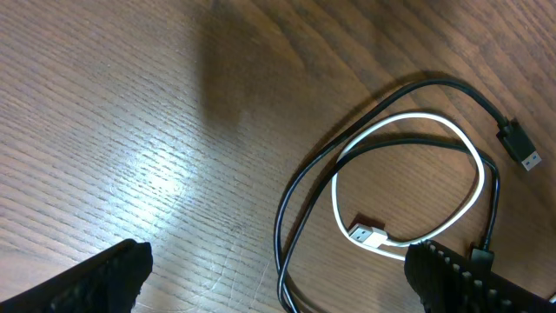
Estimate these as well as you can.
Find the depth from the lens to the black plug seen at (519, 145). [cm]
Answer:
19.8
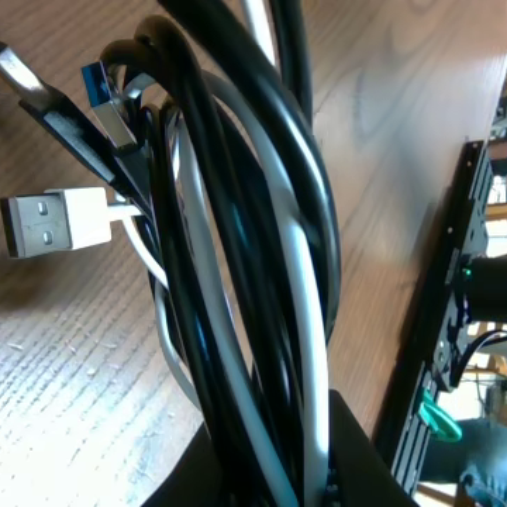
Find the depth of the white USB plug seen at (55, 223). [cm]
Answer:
12.2
